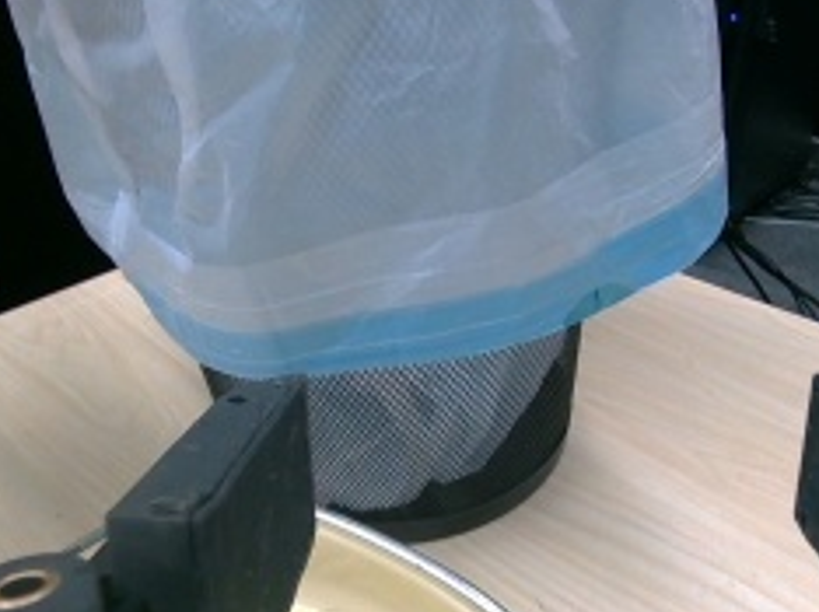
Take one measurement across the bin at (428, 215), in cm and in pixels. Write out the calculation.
Real size: about 23.6 cm
Edges: (99, 243), (708, 243)
Size in pixels = 708 - 99 = 609 px
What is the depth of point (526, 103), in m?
0.225
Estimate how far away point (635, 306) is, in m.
0.539
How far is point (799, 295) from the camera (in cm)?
173.4
